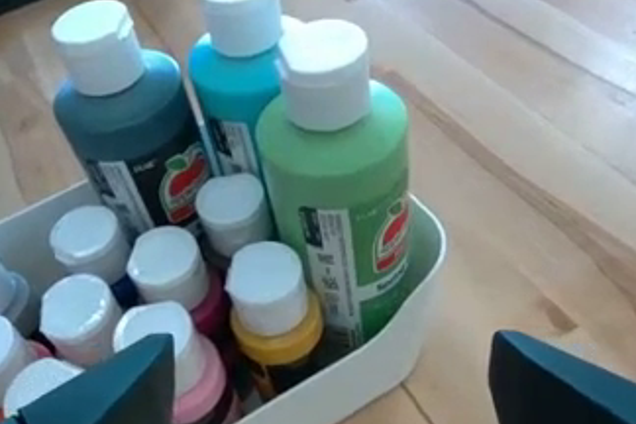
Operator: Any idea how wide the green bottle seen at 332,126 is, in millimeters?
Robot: 46 millimeters
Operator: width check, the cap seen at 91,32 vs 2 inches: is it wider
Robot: no
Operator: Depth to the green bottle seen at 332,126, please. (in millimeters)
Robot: 194 millimeters
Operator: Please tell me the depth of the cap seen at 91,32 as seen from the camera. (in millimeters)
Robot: 214 millimeters
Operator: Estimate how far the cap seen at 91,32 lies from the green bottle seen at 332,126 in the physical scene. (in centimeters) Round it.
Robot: 9 centimeters
